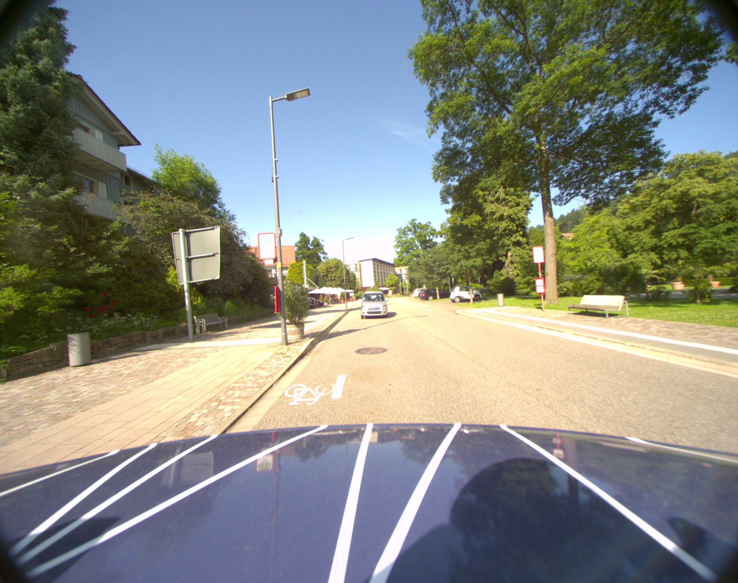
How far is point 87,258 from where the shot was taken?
358 inches

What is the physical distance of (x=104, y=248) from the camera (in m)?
9.17

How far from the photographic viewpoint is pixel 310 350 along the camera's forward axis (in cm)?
780

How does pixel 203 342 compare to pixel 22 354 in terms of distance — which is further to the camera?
pixel 203 342

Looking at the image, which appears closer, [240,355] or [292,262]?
[240,355]

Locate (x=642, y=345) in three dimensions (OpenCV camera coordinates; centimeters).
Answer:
(637, 120, 606)

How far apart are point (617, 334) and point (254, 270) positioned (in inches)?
710

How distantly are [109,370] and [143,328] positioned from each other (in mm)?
4147

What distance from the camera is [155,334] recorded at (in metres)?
9.38

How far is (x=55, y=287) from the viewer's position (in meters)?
7.95

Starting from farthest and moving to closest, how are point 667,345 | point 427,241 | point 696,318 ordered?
point 427,241, point 696,318, point 667,345

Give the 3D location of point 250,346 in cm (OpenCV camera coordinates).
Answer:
(-392, 169, 850)

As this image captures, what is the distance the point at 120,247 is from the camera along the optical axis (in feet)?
29.0

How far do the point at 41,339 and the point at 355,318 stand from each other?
1298 centimetres

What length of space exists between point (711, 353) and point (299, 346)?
9.39 m

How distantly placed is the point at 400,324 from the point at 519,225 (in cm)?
3242

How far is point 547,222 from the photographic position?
47.4 ft

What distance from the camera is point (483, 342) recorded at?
8024 millimetres

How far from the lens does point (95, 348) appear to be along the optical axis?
7245mm

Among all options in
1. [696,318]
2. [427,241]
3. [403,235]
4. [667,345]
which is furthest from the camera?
[403,235]

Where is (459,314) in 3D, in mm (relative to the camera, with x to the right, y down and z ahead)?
(5550, 1260, 16085)

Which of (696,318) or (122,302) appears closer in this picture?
(696,318)

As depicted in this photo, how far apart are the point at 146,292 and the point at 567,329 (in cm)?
1567
